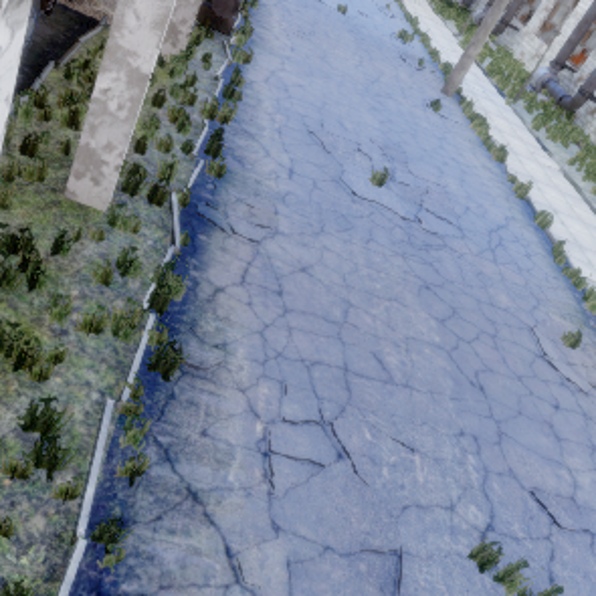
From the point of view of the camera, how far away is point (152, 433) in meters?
6.48

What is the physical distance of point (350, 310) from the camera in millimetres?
9861

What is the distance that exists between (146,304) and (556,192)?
1614cm

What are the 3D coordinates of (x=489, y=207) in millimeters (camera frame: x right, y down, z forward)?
(4773, -2319, 16376)

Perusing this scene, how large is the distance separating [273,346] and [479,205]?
962 cm

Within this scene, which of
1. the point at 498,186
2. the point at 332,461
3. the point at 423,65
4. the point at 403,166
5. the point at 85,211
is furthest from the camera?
the point at 423,65

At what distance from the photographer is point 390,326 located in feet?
32.8

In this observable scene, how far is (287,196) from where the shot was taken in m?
11.9

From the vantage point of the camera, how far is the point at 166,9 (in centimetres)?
742

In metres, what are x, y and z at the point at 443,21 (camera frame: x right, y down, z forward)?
(8.89, -17.18, 39.80)

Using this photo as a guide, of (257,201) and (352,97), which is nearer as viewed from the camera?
(257,201)

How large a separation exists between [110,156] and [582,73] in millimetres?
30484

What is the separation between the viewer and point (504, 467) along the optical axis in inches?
338

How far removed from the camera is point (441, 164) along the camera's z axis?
17383 millimetres

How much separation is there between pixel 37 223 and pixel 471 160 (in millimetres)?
13966

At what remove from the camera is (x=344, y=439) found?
7.50 m

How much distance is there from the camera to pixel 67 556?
5.19 meters

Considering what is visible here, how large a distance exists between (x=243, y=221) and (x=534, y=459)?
5.56 meters

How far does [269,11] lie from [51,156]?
15.7 metres

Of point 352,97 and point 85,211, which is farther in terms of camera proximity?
point 352,97

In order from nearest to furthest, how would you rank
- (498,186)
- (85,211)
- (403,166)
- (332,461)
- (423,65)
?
(332,461), (85,211), (403,166), (498,186), (423,65)

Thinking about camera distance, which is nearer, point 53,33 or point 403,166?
point 53,33

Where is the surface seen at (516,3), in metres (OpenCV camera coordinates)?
(13.34, -18.25, 39.83)
